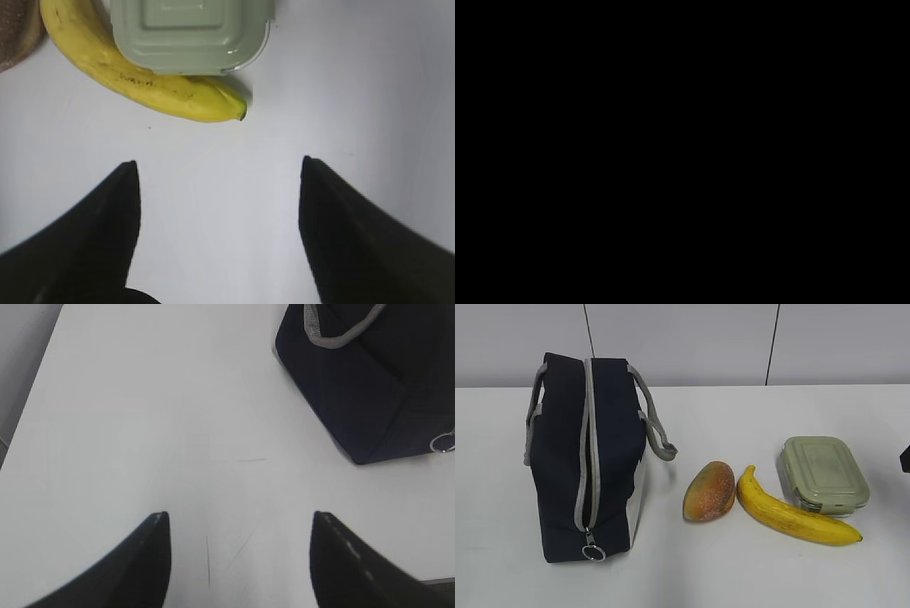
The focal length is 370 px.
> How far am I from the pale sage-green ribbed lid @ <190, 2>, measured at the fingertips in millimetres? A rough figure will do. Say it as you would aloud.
One hundred thirty-nine millimetres
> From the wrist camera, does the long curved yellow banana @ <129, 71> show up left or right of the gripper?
Left
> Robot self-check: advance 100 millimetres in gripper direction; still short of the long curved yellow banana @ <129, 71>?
Yes
